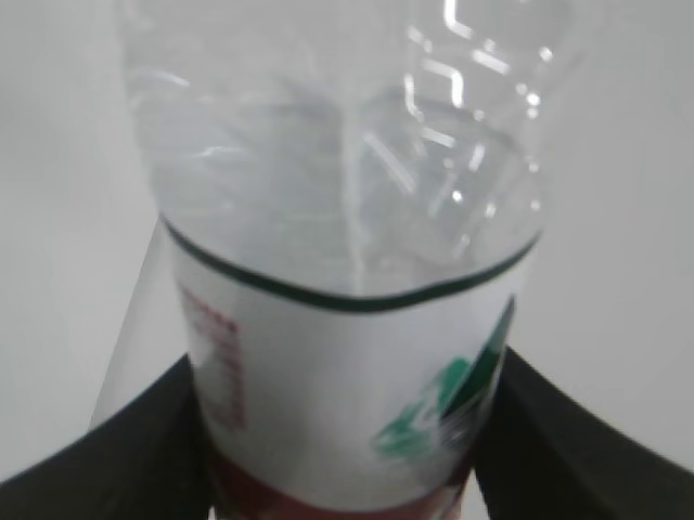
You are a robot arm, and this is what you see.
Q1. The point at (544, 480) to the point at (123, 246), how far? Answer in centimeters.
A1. 46.4

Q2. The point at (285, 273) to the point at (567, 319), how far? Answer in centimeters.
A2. 24.8

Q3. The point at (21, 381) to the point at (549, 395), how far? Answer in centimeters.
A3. 38.3

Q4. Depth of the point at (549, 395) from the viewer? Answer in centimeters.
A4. 8.9

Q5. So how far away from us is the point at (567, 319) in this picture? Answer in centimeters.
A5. 41.9

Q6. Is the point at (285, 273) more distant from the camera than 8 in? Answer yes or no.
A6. yes

